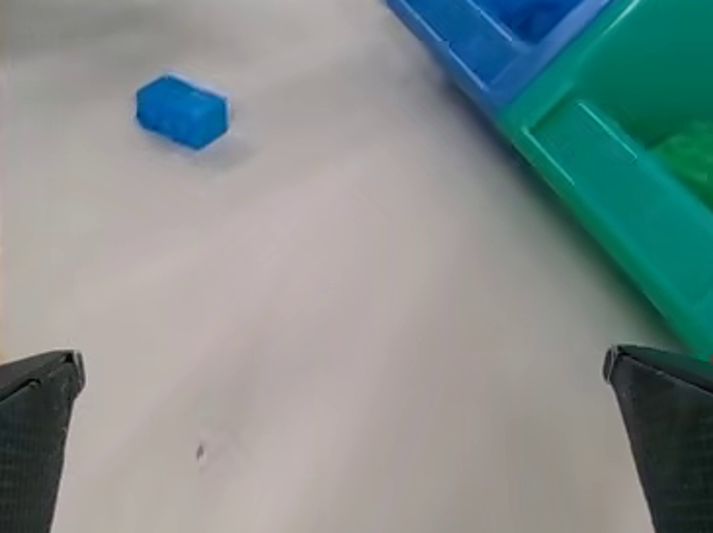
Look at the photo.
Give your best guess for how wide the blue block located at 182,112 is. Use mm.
About 24 mm across.

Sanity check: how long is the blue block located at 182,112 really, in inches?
It's 1.4 in long.

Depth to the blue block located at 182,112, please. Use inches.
11.5 in from the camera.

